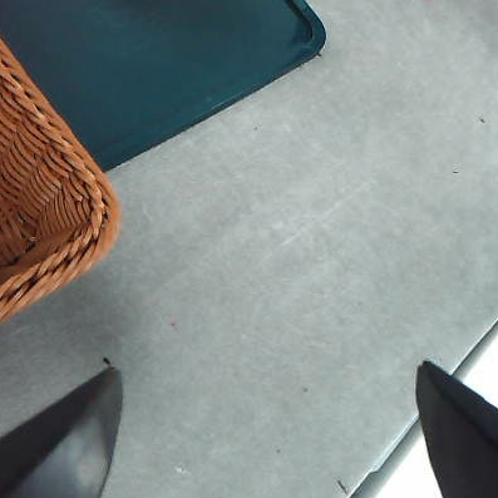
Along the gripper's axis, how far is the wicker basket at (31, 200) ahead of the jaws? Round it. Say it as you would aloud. twenty centimetres
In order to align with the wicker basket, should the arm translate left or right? left
